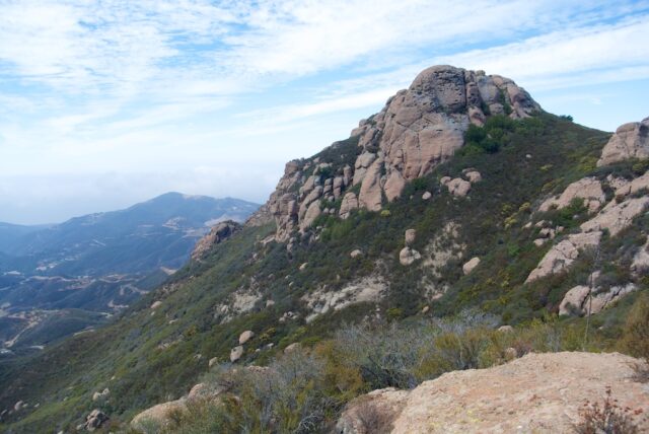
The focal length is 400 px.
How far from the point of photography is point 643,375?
9469 mm

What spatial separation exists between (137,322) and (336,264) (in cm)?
4688

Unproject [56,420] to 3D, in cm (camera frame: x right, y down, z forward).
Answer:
(-3141, 2381, 4650)

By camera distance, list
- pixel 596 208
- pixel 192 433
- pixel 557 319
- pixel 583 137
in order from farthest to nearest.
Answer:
pixel 583 137, pixel 596 208, pixel 557 319, pixel 192 433

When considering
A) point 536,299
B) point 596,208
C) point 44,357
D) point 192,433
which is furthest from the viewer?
point 44,357

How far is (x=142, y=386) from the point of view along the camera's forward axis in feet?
139

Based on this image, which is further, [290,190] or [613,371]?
[290,190]

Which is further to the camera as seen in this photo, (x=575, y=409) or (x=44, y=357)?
(x=44, y=357)

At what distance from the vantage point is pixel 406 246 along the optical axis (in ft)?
144

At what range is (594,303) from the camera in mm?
22953

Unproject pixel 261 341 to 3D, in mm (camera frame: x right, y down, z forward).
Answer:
(-6440, 12623, 40344)

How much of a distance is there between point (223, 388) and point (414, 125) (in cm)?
4581

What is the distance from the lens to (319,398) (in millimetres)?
15602

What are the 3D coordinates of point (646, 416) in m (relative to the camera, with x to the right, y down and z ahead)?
(6.27, 3.88, 7.73)

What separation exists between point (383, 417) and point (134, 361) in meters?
48.6

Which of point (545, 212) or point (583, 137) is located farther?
point (583, 137)

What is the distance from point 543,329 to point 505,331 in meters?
2.25

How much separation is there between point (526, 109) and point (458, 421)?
64.2 meters

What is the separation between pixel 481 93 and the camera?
202 feet

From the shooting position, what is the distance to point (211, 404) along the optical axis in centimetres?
1497

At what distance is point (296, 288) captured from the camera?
47.3 m

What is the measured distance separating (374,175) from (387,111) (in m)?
14.0

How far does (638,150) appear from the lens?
37625mm
